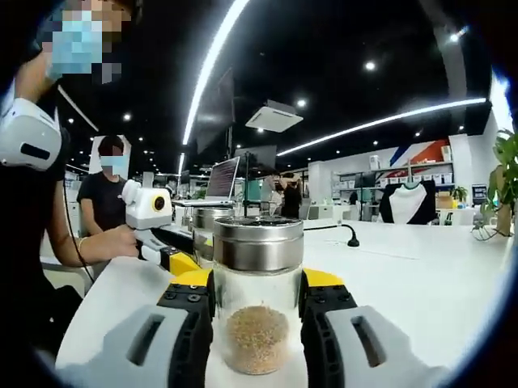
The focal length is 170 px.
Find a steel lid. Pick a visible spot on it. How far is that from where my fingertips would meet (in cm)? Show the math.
Where the fingertips would meet: pixel (271, 263), depth ≈ 12.8 cm
Steel lid: pixel (248, 242), depth ≈ 8.0 cm
Ahead = object depth - fingertip depth = 8.0 - 12.8 = -4.8 cm
Right of the fingertips ≈ -1.5 cm
Down from the fingertips ≈ -3.2 cm
Straight-line distance = √(ahead² + right² + down²) = √((-4.8)² + (-1.5)² + (-3.2)²) = 6.0 cm
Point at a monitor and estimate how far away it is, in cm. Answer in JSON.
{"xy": [223, 171], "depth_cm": 99.0}
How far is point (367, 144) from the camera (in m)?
4.334
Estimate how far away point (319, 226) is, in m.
0.833
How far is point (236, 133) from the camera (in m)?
4.677
